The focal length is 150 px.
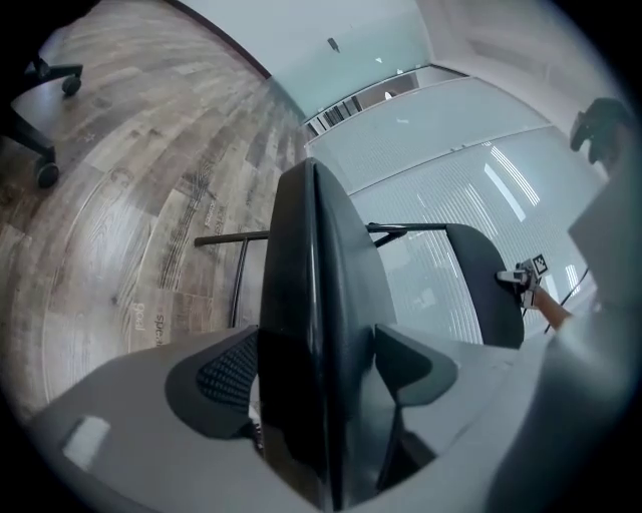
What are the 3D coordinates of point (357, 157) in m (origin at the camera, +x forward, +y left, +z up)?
(1.041, -0.299, 0.774)

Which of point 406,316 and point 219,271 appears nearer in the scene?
point 219,271

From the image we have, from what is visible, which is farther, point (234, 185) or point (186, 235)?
point (234, 185)

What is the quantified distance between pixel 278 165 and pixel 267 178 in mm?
213

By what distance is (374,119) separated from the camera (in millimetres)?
1048

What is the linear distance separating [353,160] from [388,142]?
304mm

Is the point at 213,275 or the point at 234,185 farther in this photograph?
the point at 234,185

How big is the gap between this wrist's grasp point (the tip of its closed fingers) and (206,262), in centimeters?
39.9

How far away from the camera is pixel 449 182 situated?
641 mm

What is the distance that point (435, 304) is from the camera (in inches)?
23.11

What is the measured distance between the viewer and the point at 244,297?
0.428m

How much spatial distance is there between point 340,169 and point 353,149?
22.6 cm

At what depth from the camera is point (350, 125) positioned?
1.194m

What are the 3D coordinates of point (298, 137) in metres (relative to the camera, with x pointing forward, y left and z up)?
(1.382, 0.228, 1.290)

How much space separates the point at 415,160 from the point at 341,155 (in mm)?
621

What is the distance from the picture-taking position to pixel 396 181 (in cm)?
82.7

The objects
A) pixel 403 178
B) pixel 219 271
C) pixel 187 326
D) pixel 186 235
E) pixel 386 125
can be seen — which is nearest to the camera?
pixel 187 326

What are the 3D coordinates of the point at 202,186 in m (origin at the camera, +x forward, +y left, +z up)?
(0.386, 0.376, 0.223)

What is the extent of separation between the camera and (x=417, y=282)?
0.657 meters

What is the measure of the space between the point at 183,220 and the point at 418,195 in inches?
41.43

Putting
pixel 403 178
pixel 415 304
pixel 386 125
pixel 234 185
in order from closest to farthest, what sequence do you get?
1. pixel 234 185
2. pixel 415 304
3. pixel 403 178
4. pixel 386 125

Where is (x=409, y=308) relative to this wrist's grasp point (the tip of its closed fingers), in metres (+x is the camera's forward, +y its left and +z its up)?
(0.539, -0.431, -0.200)

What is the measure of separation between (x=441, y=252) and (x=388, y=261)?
10.73 inches

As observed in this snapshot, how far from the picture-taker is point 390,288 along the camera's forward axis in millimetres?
723

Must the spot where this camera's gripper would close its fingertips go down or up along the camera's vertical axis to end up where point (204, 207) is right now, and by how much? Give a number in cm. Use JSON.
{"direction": "up", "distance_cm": 20.1}

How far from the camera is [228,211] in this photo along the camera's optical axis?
0.460m

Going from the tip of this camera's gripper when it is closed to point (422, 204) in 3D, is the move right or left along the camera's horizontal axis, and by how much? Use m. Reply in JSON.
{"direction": "right", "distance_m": 0.563}
